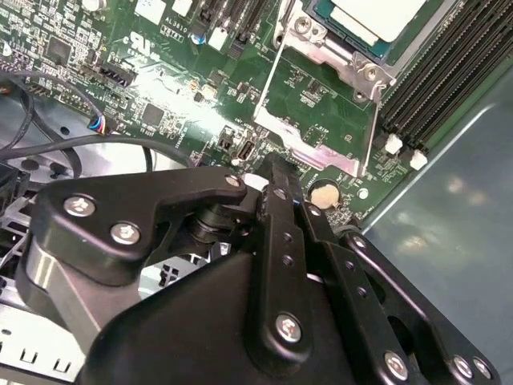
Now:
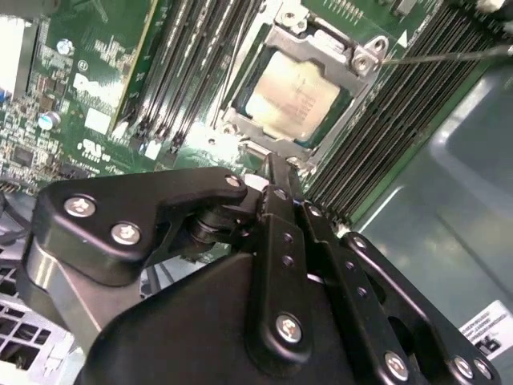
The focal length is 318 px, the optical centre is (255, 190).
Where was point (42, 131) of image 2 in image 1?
[84, 18]
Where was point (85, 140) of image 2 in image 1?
[132, 33]
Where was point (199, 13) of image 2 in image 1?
out of view
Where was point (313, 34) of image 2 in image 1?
out of view
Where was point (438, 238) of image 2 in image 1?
out of view
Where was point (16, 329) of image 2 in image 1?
hidden
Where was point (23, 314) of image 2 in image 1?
hidden
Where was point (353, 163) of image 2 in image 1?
[438, 76]
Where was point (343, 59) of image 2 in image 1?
out of view
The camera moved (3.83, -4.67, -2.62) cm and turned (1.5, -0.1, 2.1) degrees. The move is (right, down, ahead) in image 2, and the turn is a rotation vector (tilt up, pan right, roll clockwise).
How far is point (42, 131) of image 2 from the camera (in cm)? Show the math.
Same point in image 1: (84, 18)
Lens distortion: small
With the camera's turn undone = (84, 18) rotated by (-1.5, 0.1, -2.1) degrees = (81, 35)
Shift in y = 35 - 131 = -96 px
Pixels from centre = 35 - 190 = -155 px
Depth = (focal length × move down - pixels from centre × move ahead) / shift = (318 × (-4.67) - (-155) × (-2.62)) / (-96) = (-1485.06 - 406.1) / (-96) = -1891.16 / (-96) = 19.7 cm
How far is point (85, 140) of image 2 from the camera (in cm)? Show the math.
Same point in image 1: (132, 33)
Lens distortion: small
With the camera's turn undone = (132, 33) rotated by (-1.5, 0.1, -2.1) degrees = (129, 48)
Shift in y = 48 - 140 = -92 px
Pixels from centre = 48 - 190 = -142 px
Depth = (focal length × move down - pixels from centre × move ahead) / shift = (318 × (-4.67) - (-142) × (-2.62)) / (-92) = (-1485.06 - 372.04) / (-92) = -1857.1 / (-92) = 20.2 cm
